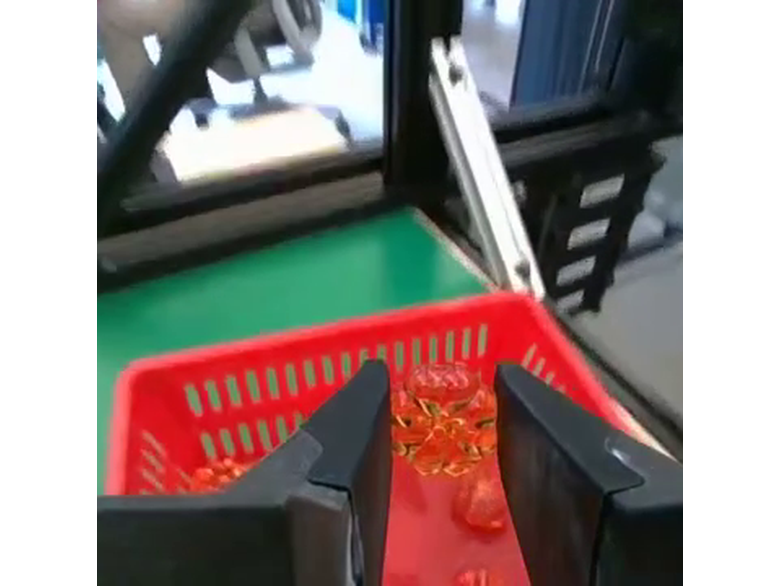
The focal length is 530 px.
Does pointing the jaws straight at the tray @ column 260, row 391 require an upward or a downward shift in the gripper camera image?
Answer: down
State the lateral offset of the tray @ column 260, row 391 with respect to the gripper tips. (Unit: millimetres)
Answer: left: 54 mm
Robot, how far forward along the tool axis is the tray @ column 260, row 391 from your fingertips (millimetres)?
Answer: about 53 mm
